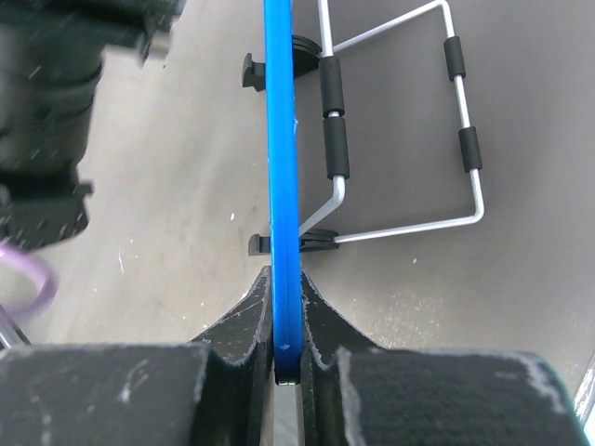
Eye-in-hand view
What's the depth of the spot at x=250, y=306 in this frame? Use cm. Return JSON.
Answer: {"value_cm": 10.4}
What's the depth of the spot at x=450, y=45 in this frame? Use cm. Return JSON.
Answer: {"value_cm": 23.9}
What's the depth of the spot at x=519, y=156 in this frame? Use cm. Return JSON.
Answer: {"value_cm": 21.7}
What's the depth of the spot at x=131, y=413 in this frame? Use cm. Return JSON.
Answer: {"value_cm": 3.0}
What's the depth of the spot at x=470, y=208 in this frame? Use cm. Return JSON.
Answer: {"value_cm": 22.9}
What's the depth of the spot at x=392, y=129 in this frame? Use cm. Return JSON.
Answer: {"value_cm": 26.1}
